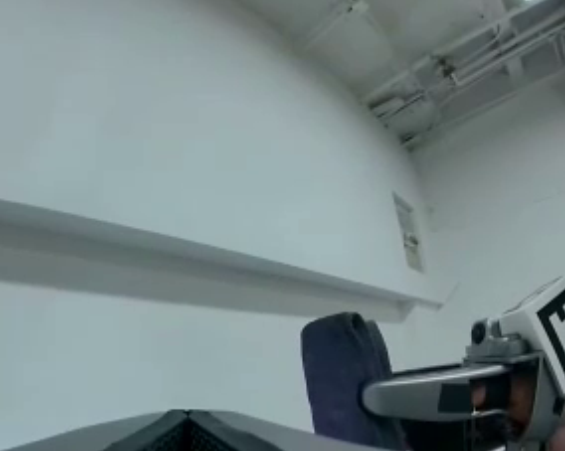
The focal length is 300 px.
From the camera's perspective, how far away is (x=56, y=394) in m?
0.52

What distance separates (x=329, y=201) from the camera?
151.1 cm

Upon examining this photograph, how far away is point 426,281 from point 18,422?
8.371ft

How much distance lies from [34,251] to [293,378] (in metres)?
1.06

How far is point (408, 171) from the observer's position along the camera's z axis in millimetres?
2923

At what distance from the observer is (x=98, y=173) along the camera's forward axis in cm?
66.2

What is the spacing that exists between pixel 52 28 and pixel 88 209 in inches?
25.92

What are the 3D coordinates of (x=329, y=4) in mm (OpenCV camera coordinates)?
(369, -1393, 1795)

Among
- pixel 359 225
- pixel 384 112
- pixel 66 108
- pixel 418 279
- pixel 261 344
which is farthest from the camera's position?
pixel 384 112

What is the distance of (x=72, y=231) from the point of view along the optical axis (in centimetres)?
65.4

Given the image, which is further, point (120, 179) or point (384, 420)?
point (120, 179)

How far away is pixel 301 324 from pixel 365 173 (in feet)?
3.71

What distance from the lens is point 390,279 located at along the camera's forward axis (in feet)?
5.88

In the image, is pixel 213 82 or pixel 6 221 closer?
pixel 6 221

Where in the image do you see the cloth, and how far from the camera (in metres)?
(345, 374), 0.219 metres

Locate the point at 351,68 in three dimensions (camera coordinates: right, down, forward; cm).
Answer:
(56.2, -118.5, 228.3)

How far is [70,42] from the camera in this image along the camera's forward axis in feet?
2.38

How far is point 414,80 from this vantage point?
95.77 inches
